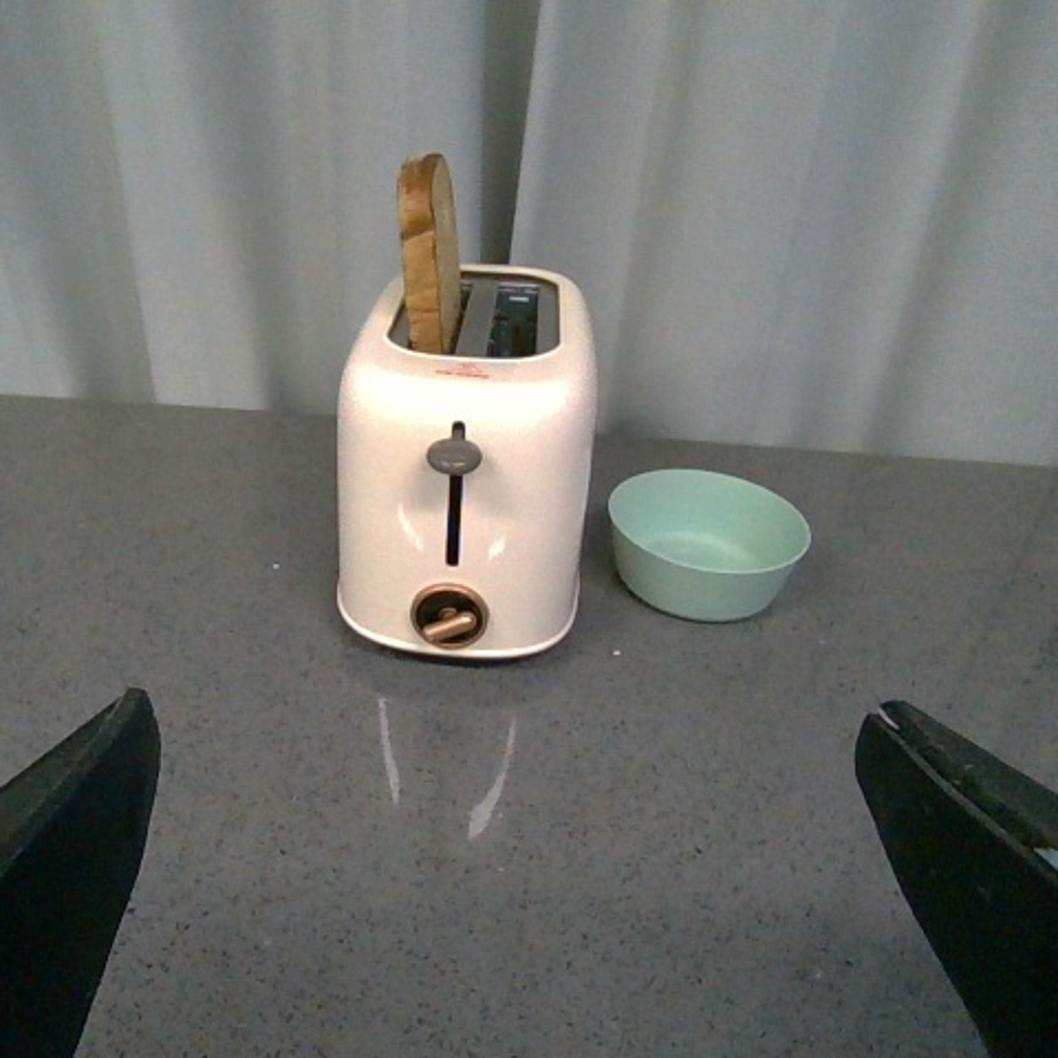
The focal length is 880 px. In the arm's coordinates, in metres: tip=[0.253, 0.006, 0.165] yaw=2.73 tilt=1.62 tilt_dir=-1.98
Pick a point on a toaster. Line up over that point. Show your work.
Toaster: at (463, 446)
Where the gripper would land: below the picture
Gap right in the picture ≈ 0.012 m
Gap up in the picture ≈ 0.275 m
Picture right, in the arm's axes = (cos(yaw), sin(yaw)) = (cos(2.73), sin(2.73)) = (-0.916, 0.400)
Picture up, in the arm's axes = (-sin(yaw), cos(yaw)) = (-0.400, -0.916)
Move = gap right * picture right + gap up * picture up = 0.012 * (-0.916, 0.400) + 0.275 * (-0.400, -0.916) = (-0.121, -0.247) m
Target = tip + move = (0.253, 0.006) + (-0.121, -0.247) = (0.132, -0.241) m
Distance to move = sqrt((-0.121)^2 + (-0.247)^2) = 0.275 m
Already lined up (within 0.02 m)? 0.275 >= 0.02, so no
